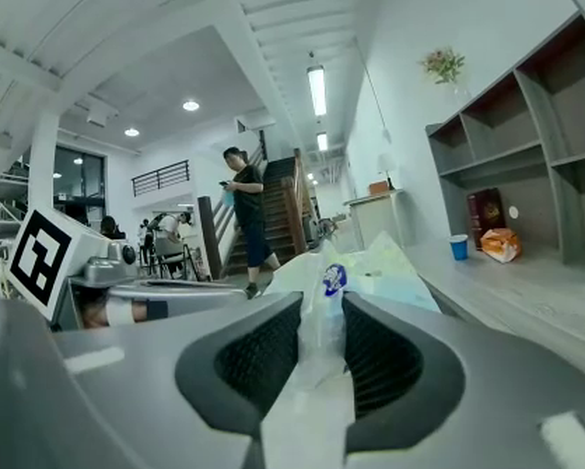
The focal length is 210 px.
Would you say the spot at pixel (336, 28) is behind the spot at pixel (318, 158), depth-wise, from the camera's view?
no

Would you say the spot at pixel (203, 65) is behind the spot at pixel (468, 69), depth-wise, from the camera's view?
yes

Would you say the spot at pixel (277, 42) is behind the spot at pixel (209, 140), depth-wise, from the camera's view?
no

How far does the camera sit from the spot at pixel (209, 10)?
roughly 1.04 m

Based on this photo, what's the distance between the spot at pixel (318, 158) and the spot at pixel (209, 140)?
roughly 2.31 m

